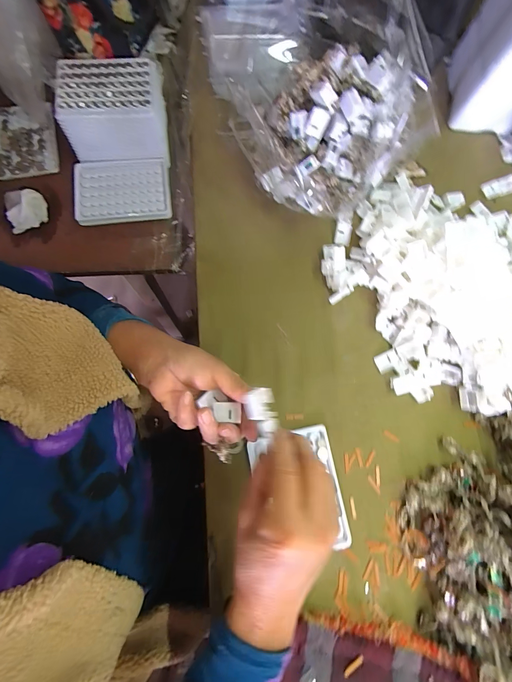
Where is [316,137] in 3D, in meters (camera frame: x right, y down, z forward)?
(0.071, -0.242, 0.367)

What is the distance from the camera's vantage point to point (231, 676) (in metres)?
0.212

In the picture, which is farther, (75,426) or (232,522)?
(232,522)

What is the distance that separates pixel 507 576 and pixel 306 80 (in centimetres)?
54.6

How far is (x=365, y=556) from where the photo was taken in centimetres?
34.4

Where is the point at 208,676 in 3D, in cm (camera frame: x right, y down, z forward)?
(-3.3, 23.6, 21.7)

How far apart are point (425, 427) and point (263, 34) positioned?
606mm

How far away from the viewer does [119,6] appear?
0.440m

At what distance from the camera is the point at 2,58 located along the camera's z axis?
0.414 meters

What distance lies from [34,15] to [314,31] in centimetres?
36.8

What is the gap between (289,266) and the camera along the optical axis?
417 millimetres

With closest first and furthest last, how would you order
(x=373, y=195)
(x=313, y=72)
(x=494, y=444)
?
1. (x=313, y=72)
2. (x=494, y=444)
3. (x=373, y=195)

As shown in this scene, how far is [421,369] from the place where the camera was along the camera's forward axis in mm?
378

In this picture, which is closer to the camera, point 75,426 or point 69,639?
point 69,639

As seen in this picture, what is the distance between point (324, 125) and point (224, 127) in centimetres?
14.9

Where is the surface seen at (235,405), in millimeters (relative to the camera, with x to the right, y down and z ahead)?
(-20, 62, 297)

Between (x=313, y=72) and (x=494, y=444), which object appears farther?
(x=494, y=444)

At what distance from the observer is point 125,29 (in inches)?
17.95

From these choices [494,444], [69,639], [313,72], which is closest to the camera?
[69,639]

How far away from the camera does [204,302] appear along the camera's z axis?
0.406 metres

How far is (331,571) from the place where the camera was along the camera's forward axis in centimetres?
33.6

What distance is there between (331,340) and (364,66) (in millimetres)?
327

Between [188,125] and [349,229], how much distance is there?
0.987ft
